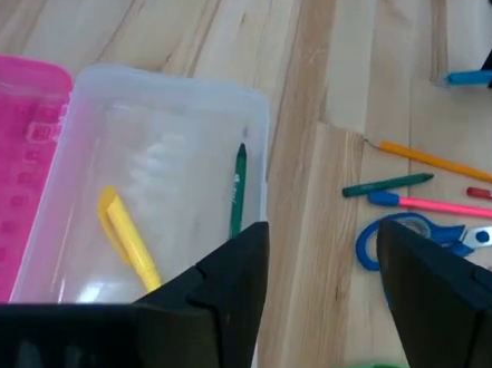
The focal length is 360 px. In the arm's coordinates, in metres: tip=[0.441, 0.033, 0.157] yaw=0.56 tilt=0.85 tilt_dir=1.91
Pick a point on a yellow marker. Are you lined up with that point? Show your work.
Yellow marker: pixel (125, 239)
Going straight down, the gripper lands at: (254, 305)
Gap right in the picture ~ -0.088 m
Gap up in the picture ~ 0.038 m
Picture right, in the arm's axes = (cos(yaw), sin(yaw)) = (cos(0.56), sin(0.56)) = (0.847, 0.531)
Picture up, in the arm's axes = (-sin(yaw), cos(yaw)) = (-0.531, 0.847)
Move = gap right * picture right + gap up * picture up = -0.088 * (0.847, 0.531) + 0.038 * (-0.531, 0.847) = (-0.095, -0.015) m
Goal = tip + move = (0.441, 0.033) + (-0.095, -0.015) = (0.346, 0.018) m
Distance to move = sqrt((-0.095)**2 + (-0.015)**2) = 0.096 m
Lined up (within 0.02 m)? 0.096 >= 0.02, so no
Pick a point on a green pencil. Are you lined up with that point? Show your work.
Green pencil: pixel (237, 189)
Going straight down, the gripper lands at: (254, 305)
Gap right in the picture ~ -0.018 m
Gap up in the picture ~ 0.080 m
Picture right, in the arm's axes = (cos(yaw), sin(yaw)) = (cos(0.56), sin(0.56)) = (0.847, 0.531)
Picture up, in the arm's axes = (-sin(yaw), cos(yaw)) = (-0.531, 0.847)
Move = gap right * picture right + gap up * picture up = -0.018 * (0.847, 0.531) + 0.080 * (-0.531, 0.847) = (-0.058, 0.058) m
Goal = tip + move = (0.441, 0.033) + (-0.058, 0.058) = (0.383, 0.091) m
Distance to move = sqrt((-0.058)**2 + 0.058**2) = 0.082 m
Lined up (within 0.02 m)? 0.082 >= 0.02, so no
